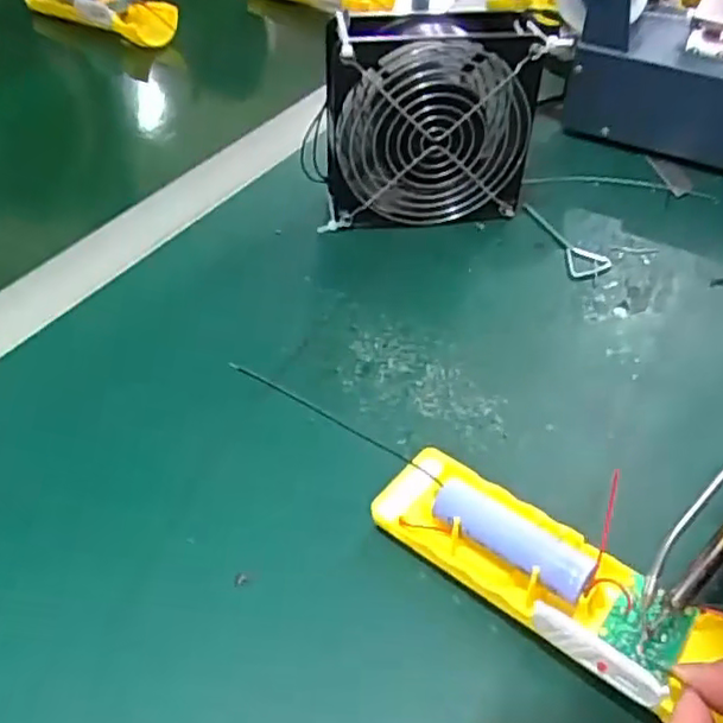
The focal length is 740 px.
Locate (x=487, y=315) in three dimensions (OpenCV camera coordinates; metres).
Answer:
(0.071, -0.026, 0.417)

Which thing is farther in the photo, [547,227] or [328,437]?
[547,227]

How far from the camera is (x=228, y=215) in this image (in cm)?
47.0

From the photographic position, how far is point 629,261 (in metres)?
0.45

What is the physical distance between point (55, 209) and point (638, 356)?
1.16 m

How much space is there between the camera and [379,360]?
0.39 meters

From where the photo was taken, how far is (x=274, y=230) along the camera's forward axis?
1.518 feet

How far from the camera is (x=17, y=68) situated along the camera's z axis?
1.09m

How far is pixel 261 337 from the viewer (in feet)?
1.30

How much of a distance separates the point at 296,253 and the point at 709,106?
0.30 metres

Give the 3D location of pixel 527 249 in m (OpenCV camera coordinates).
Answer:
(0.104, -0.070, 0.460)

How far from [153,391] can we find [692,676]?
252 mm

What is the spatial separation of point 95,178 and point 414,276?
3.222 ft

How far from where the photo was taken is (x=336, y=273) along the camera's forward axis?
44.0 cm

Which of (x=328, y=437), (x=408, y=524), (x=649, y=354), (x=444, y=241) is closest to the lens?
(x=408, y=524)

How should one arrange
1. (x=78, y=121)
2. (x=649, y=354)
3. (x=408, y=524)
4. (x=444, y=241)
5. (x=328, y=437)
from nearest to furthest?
(x=408, y=524) → (x=328, y=437) → (x=649, y=354) → (x=444, y=241) → (x=78, y=121)

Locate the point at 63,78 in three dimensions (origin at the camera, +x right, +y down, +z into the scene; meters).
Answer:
(-0.438, -0.417, 1.101)

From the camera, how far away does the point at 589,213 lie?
48.6 cm

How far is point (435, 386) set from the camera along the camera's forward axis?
38.0 cm

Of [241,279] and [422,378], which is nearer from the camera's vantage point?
[422,378]

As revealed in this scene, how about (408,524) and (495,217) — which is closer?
(408,524)

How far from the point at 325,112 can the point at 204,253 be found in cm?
11.0

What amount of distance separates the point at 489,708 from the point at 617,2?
42.9 cm
